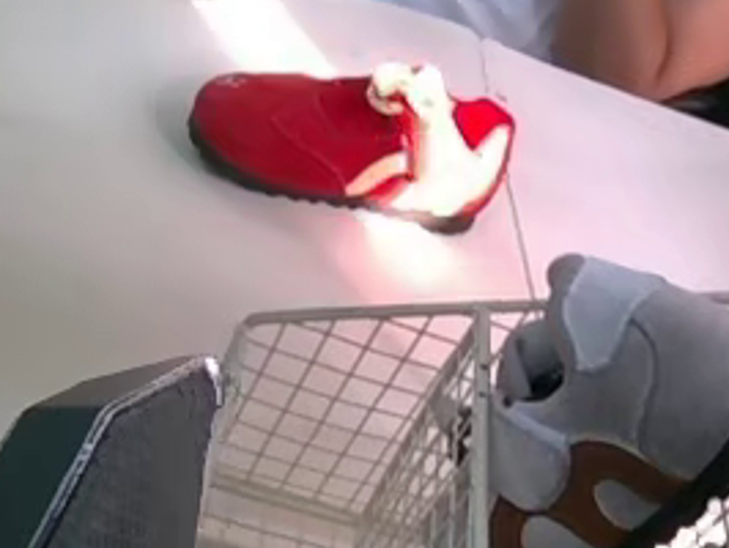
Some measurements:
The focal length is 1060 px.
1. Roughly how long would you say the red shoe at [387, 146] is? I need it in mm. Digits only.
153
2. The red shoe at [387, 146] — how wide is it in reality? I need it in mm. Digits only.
65
